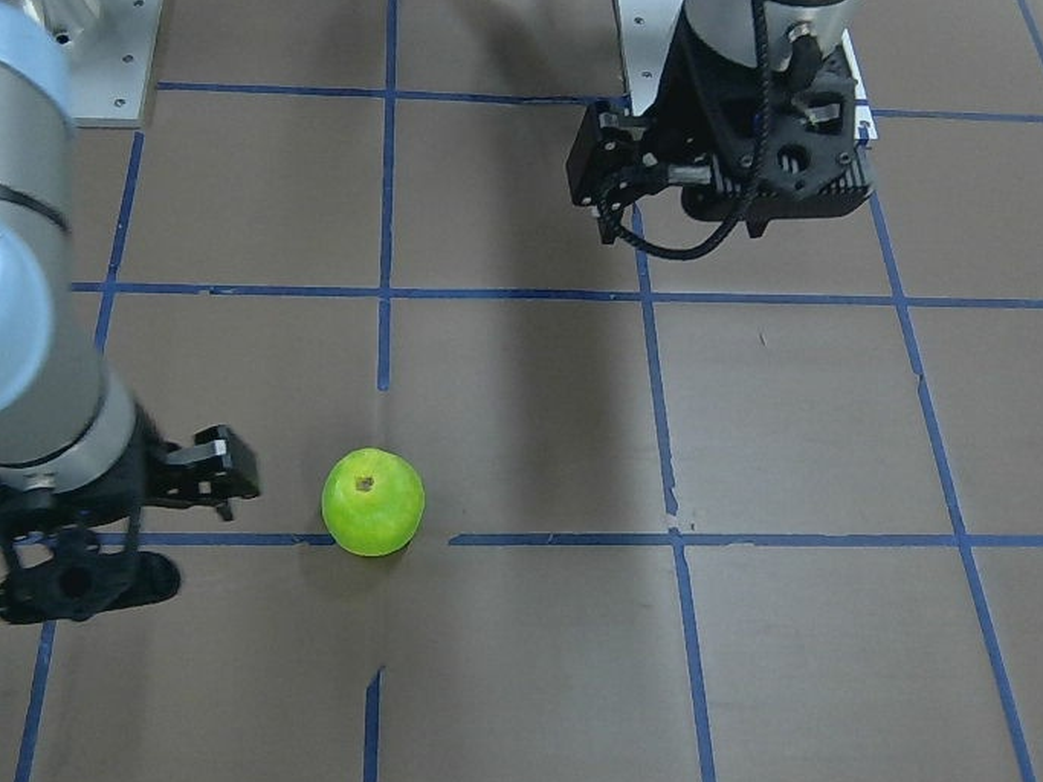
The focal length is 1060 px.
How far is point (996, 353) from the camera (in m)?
0.97
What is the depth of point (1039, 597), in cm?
85.7
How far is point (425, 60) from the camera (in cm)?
111.8
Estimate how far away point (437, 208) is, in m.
1.02
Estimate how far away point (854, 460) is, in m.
0.91
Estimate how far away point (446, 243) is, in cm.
99.8
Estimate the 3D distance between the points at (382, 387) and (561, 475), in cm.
17.1
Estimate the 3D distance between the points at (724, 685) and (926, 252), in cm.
48.6
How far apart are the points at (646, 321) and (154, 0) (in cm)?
62.7
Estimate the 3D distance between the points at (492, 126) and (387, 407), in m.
0.34
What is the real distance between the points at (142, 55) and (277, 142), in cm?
18.0
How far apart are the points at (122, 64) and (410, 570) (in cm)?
61.3
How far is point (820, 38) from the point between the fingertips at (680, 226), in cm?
19.5
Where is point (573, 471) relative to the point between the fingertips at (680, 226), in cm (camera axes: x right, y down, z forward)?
-4.2, 17.0, 23.4
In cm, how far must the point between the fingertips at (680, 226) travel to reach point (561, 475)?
29.5
